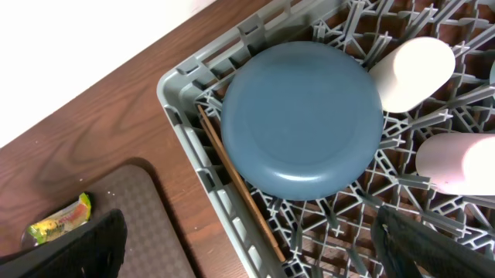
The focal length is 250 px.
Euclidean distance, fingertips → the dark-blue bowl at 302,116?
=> 7.7 inches
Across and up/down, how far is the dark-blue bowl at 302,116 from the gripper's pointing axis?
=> right: 2.4 inches, down: 0.8 inches
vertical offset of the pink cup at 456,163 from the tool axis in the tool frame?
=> down: 2.2 inches
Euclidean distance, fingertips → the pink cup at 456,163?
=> 10.3 inches
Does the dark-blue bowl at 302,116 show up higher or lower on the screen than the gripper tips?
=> higher
